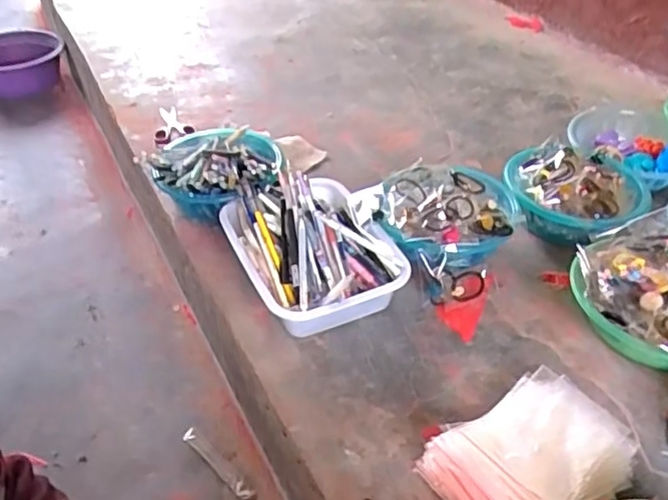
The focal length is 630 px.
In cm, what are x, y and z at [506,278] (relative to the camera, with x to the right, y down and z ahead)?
(26.4, 4.4, 97.7)

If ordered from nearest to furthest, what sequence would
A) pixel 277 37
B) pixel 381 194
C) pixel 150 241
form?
pixel 381 194 < pixel 150 241 < pixel 277 37

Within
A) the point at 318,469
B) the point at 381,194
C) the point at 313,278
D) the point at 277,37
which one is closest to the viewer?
the point at 318,469

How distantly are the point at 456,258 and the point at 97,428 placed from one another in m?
0.631

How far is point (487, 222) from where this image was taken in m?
0.927

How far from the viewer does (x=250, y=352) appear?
881 mm

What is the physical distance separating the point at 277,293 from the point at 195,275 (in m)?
0.224

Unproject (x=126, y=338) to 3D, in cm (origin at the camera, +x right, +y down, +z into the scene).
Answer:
(-38.1, 16.3, 114.5)

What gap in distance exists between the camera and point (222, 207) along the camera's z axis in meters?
1.025

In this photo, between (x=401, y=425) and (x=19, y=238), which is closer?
(x=401, y=425)

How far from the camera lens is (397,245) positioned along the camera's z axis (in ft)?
3.124

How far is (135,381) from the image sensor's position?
1078 millimetres

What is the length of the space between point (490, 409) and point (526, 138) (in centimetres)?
70.6

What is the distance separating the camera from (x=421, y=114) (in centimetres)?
130.8

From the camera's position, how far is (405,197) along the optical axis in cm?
98.6

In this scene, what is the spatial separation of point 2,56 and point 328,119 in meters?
1.324

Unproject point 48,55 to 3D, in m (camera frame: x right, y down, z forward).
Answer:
(-0.939, -0.640, 2.038)

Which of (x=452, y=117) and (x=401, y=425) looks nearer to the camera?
(x=401, y=425)

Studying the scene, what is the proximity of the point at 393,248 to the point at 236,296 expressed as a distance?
25.0 centimetres

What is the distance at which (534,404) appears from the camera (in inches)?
29.49

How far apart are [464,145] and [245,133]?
0.435 meters

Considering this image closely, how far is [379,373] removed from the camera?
0.840m

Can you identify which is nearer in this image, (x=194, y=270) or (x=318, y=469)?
(x=318, y=469)
